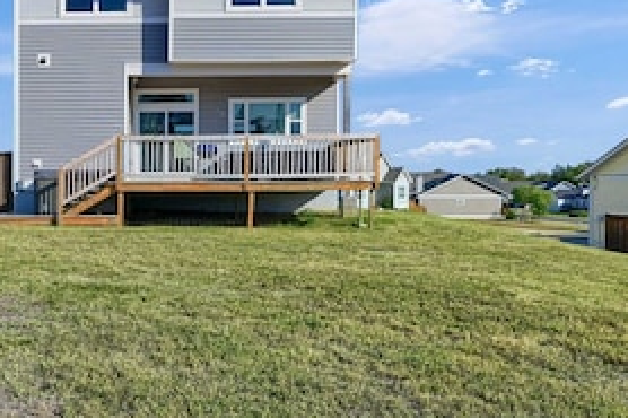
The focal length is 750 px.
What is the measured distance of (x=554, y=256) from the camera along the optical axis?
462 inches

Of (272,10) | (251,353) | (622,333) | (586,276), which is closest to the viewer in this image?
(251,353)

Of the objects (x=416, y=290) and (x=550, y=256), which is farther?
(x=550, y=256)

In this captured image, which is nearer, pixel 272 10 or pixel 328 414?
pixel 328 414

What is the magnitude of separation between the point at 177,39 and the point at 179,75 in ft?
3.39

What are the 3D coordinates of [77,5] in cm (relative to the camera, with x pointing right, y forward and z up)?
(-530, 1613, 460)

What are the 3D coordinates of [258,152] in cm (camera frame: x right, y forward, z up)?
(-114, 1499, 113)

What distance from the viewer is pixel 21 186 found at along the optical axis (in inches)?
631

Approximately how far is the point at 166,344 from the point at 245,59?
11587 mm

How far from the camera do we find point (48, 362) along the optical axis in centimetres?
474

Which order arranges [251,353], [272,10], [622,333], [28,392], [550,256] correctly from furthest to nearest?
[272,10], [550,256], [622,333], [251,353], [28,392]

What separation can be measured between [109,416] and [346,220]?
1176 cm

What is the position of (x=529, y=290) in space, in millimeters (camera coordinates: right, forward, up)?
(2065, 8050, -799)

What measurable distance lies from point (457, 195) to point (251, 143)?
6072 centimetres

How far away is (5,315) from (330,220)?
10290mm

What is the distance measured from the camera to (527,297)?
7.62 meters

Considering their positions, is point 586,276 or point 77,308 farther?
point 586,276

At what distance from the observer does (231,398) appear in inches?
173

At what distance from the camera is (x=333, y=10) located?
16.3m

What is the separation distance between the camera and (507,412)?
4560 mm

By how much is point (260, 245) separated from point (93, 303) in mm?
4651

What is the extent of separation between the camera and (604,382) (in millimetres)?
5236

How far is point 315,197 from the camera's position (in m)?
17.2
